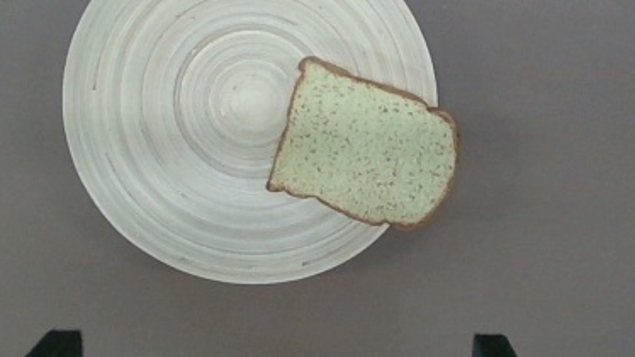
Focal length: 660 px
If the plate at (191, 43) were pushed to the right in the image, would it end up nearer the photo's centre?
Answer: yes
Poking the plate at (191, 43) so it moves away from the image's vertical centre line: right or left side?
Answer: right
